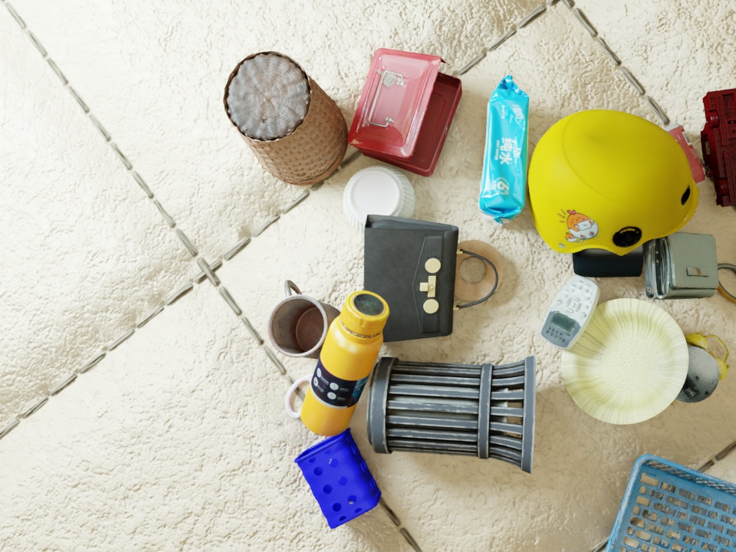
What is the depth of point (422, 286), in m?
1.000
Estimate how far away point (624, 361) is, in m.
1.013
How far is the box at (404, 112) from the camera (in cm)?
106.7
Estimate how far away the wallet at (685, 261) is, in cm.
102.1
